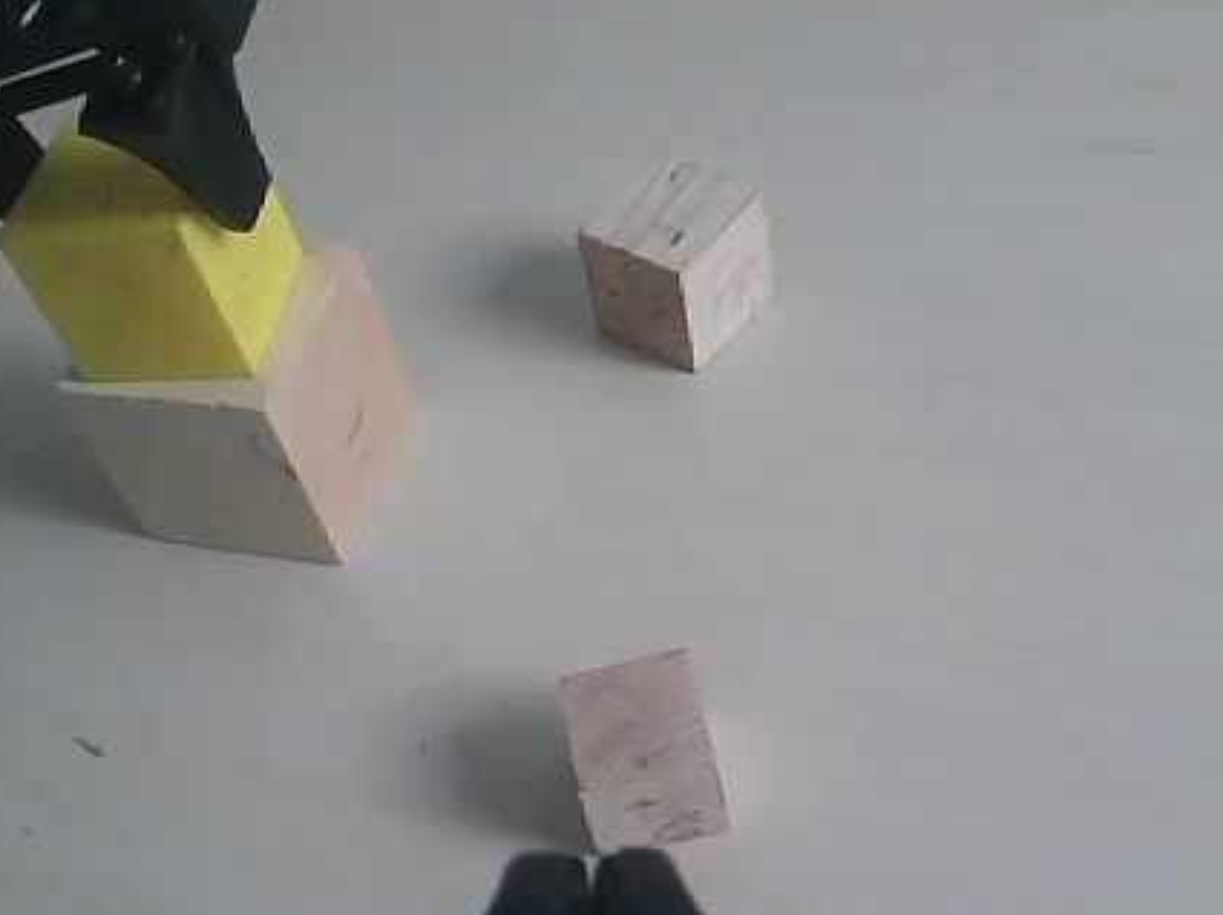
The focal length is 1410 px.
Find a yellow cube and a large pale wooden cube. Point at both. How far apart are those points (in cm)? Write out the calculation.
Yellow cube: pixel (153, 271), depth ~ 41.9 cm
Large pale wooden cube: pixel (266, 447), depth ~ 45.5 cm
Offset across the image ~ 5.5 cm
Depth offset = 45.5 - 41.9 = 3.6 cm
Straight-line distance = sqrt(offset across the image**2 + depth offset**2) = sqrt(5.5**2 + 3.6**2) = 6.6 cm
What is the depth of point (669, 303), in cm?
50.6
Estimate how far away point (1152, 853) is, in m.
0.38
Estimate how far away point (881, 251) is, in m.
0.55
